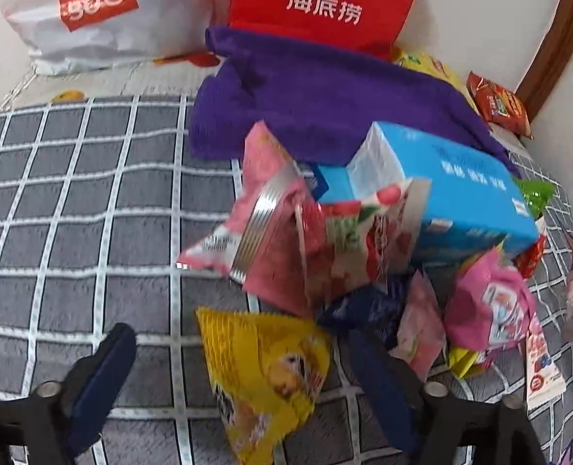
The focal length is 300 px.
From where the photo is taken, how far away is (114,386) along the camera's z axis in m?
0.073

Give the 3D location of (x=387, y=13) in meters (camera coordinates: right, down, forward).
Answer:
(0.145, -0.285, 0.306)

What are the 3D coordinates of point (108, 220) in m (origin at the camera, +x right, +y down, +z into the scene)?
(-0.108, -0.009, 0.163)

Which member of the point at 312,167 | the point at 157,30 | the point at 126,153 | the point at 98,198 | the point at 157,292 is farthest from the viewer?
the point at 157,30

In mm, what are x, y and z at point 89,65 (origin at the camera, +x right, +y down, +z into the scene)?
(-228, -209, 267)

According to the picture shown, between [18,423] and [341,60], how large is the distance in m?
0.438

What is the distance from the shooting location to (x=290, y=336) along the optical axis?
117 mm

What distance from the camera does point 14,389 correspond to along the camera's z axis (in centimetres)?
9.2

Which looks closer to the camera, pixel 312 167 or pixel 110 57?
pixel 312 167

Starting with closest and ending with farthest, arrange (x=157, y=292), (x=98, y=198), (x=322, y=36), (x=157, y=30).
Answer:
(x=157, y=292)
(x=98, y=198)
(x=157, y=30)
(x=322, y=36)

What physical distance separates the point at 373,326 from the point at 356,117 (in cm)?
22.0

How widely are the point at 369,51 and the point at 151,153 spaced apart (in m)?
0.327

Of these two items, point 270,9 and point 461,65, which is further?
point 461,65

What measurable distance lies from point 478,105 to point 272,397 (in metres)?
0.646

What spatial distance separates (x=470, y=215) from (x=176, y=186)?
192 millimetres

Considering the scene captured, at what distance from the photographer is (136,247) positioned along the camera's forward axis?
0.159 metres

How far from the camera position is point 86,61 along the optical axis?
0.262 metres

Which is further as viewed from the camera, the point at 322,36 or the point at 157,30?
the point at 322,36

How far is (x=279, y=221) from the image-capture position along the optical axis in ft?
0.448

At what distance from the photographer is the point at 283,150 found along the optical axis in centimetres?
16.2

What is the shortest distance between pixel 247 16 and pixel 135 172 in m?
0.262

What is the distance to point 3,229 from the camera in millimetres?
139

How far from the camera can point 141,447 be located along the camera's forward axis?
9.9 cm
